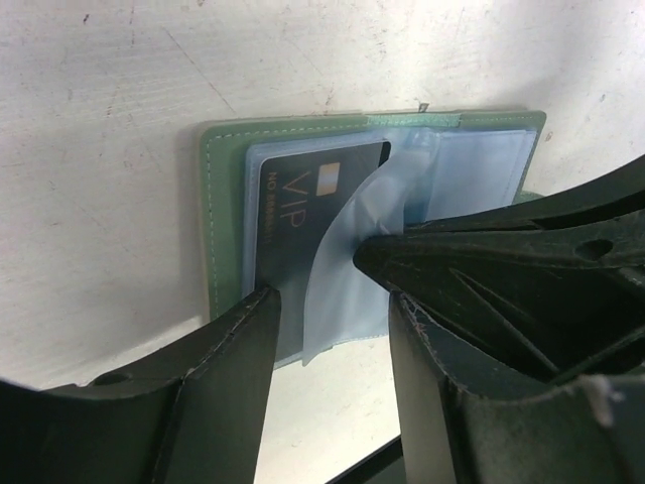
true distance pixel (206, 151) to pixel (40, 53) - 1.7 inches.
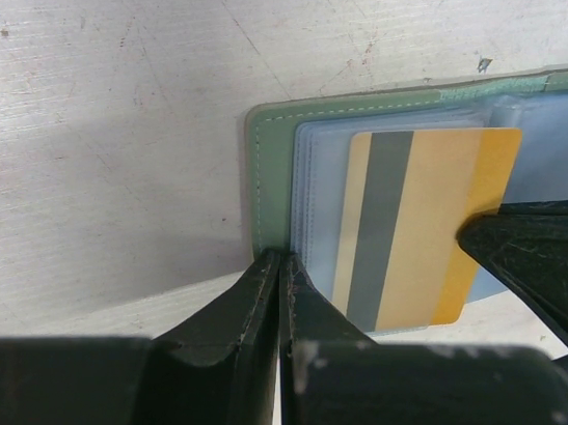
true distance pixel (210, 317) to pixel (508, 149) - 4.2 inches.
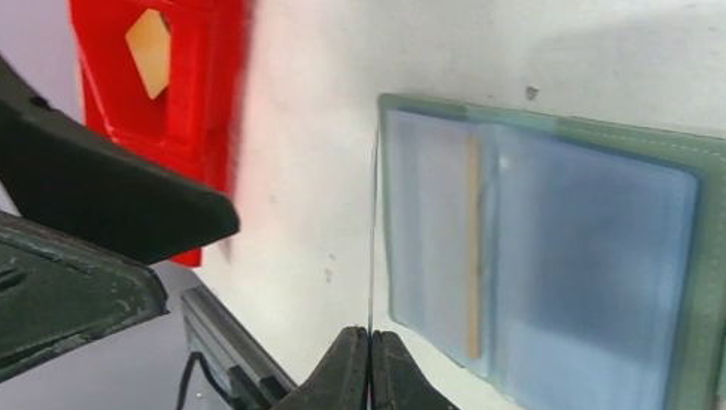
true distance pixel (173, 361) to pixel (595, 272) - 27.2 inches.
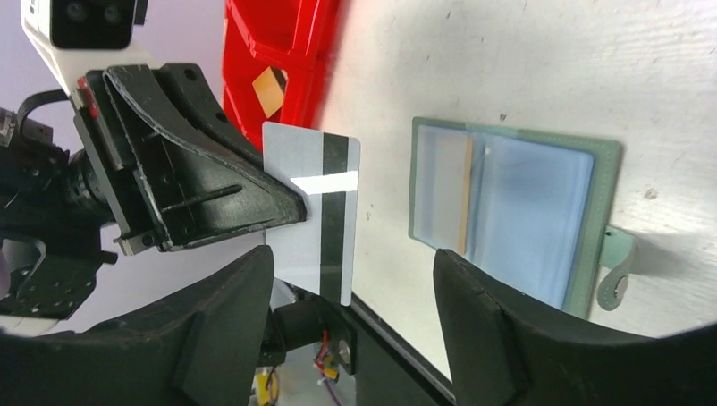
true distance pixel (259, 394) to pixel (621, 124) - 28.5 inches.
